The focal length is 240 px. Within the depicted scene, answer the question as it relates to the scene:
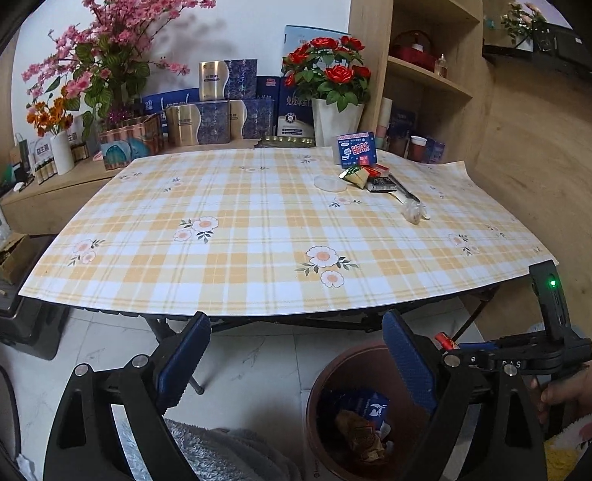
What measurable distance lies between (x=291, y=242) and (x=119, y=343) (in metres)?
0.75

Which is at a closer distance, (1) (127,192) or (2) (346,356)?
(2) (346,356)

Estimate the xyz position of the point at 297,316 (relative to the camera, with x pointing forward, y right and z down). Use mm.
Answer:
(222, 2, 74)

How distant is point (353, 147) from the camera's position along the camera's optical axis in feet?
1.71

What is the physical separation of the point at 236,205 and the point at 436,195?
474mm

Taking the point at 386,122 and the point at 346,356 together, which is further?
the point at 386,122

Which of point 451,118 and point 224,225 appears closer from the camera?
point 224,225

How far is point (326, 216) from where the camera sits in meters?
0.37

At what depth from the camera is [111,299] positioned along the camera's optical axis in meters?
0.20

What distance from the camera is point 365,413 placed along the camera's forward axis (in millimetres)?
401

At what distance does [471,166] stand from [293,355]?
1.03 m

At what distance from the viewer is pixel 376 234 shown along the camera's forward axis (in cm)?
34.2

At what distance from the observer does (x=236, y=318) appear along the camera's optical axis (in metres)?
0.21

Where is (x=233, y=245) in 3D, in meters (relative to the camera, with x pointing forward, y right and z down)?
(0.293, -0.080, 0.006)

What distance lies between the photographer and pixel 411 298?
0.24 metres

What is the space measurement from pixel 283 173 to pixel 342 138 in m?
0.18

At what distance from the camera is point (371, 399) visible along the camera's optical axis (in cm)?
42.3

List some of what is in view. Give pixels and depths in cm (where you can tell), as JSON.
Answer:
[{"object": "blue-and-red box", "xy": [356, 148], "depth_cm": 51.8}, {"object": "yellow-and-white plaid cloth", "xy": [258, 238], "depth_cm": 30.8}, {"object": "white pot", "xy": [335, 112]}, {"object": "crumpled clear wrapper", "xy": [413, 213]}, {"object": "dark packet", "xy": [381, 183], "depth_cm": 46.9}, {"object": "clear round lid", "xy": [329, 183]}]
